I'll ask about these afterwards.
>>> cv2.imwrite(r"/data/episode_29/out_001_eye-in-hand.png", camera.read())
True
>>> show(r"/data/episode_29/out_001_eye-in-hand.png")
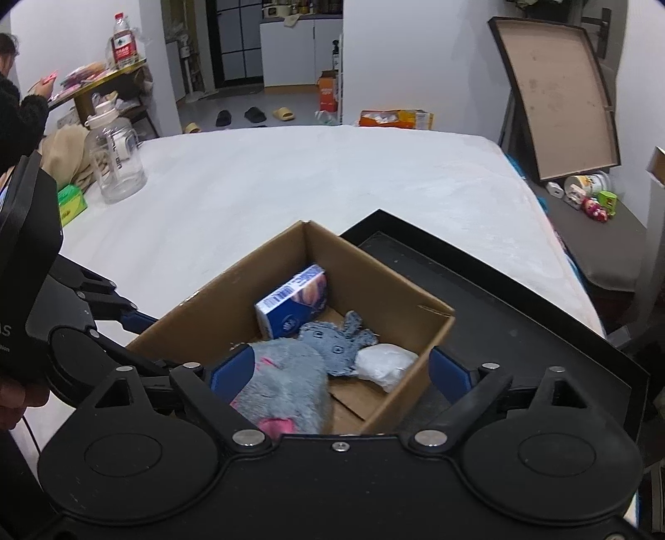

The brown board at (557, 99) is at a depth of 0.54m.
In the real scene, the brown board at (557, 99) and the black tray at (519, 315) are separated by 0.63m, point to point.
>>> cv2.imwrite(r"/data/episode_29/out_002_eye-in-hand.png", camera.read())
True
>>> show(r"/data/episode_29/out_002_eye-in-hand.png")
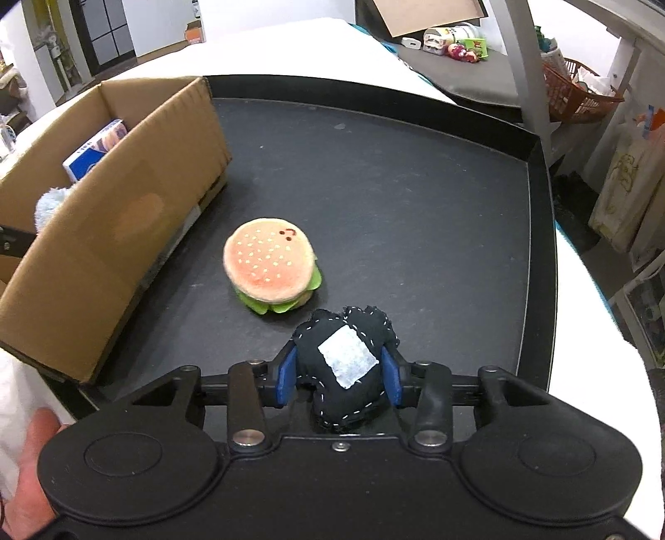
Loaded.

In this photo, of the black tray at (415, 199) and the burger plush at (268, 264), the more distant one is the black tray.
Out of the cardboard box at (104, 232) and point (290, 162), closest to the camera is the cardboard box at (104, 232).
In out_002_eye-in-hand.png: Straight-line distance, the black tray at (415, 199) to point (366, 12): 0.64m.
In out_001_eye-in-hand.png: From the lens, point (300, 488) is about 0.04m away.
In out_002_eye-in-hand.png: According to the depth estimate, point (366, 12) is 0.53m from the camera.
